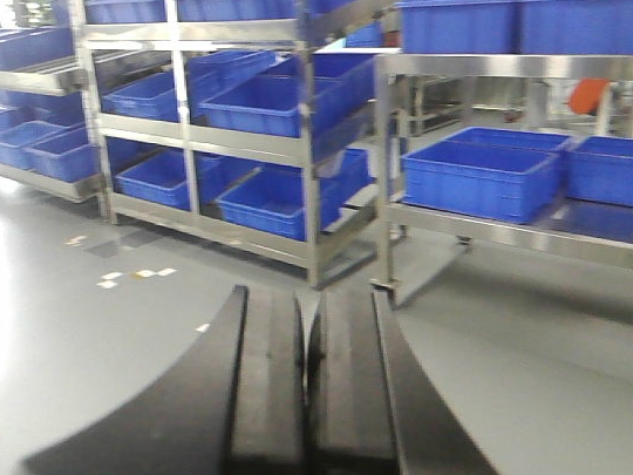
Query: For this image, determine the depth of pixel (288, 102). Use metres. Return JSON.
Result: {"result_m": 2.39}
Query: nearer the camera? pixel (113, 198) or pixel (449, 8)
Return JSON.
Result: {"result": "pixel (449, 8)"}
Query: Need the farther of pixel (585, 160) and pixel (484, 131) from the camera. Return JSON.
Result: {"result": "pixel (484, 131)"}
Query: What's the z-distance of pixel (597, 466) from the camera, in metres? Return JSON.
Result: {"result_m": 1.40}
